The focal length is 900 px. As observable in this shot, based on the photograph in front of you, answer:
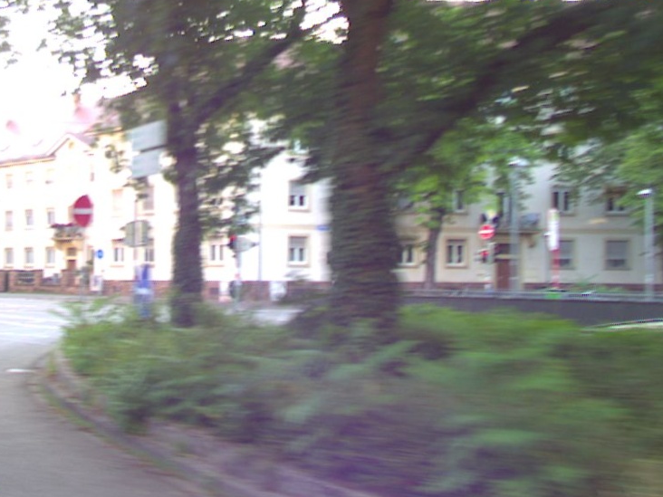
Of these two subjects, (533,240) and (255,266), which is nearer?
(255,266)

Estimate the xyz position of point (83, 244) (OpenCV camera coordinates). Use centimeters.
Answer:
(-1819, -25, 6451)

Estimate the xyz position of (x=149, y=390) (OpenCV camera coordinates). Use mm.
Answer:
(-1644, 1252, 8009)

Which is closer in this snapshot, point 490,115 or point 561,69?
point 490,115

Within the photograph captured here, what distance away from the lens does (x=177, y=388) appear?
8443 mm

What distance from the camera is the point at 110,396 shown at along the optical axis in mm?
7773

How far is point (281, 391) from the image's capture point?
24.2 feet

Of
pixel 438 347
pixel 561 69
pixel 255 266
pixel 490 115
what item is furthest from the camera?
pixel 255 266

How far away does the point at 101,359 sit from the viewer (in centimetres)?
1021

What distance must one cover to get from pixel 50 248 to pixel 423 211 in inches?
1215

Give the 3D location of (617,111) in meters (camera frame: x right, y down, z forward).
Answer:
(3.01, -1.44, 10.69)

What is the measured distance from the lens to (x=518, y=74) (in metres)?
8.97

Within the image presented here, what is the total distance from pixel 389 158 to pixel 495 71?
1.30 meters

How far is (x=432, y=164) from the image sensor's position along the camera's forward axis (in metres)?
9.66

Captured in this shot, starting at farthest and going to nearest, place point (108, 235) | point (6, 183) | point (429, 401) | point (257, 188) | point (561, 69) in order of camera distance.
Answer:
point (6, 183) → point (108, 235) → point (257, 188) → point (561, 69) → point (429, 401)

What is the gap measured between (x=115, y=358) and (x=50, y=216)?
196ft

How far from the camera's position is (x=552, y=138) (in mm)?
11069

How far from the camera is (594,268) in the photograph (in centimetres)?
5584

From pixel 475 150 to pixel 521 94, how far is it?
3580 mm

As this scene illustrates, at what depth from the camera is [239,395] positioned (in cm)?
685

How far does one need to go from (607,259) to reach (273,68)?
45.5m

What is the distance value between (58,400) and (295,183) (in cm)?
380
